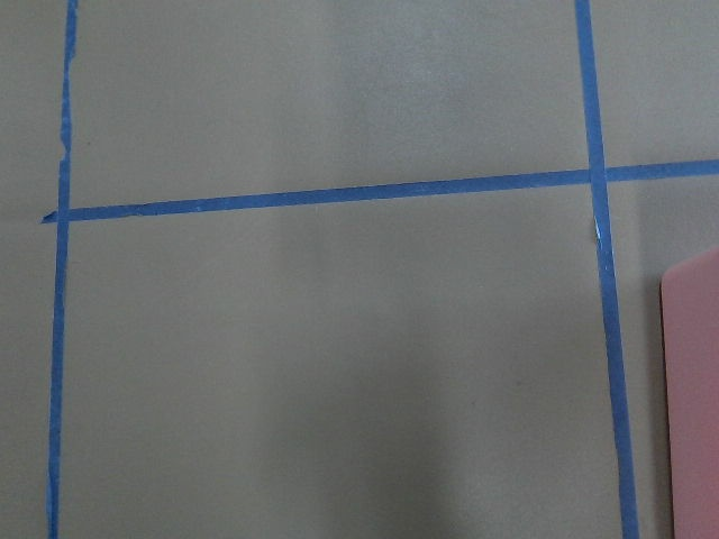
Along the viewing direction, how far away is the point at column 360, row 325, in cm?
approximately 37.2 cm
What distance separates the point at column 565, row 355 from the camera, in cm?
approximately 35.0 cm
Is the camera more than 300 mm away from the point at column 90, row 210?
yes
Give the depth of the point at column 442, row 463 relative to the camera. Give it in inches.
approximately 13.9 in
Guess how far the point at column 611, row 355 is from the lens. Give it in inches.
approximately 13.6 in
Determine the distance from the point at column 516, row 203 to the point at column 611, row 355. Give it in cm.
approximately 12.0 cm
